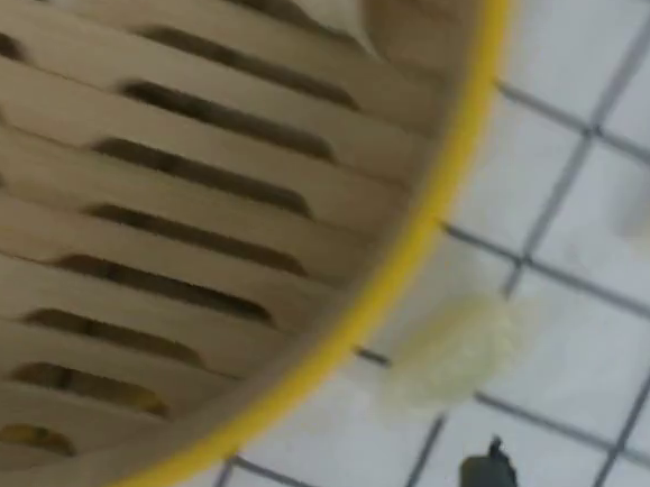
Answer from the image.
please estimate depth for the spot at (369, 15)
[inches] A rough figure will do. 9 in
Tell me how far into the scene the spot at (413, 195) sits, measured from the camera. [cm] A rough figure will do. 22 cm
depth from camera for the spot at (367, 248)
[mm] 234 mm
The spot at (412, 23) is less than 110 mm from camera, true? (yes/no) no
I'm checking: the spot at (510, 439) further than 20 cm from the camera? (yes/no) yes
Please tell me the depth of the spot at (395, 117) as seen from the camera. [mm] 233 mm
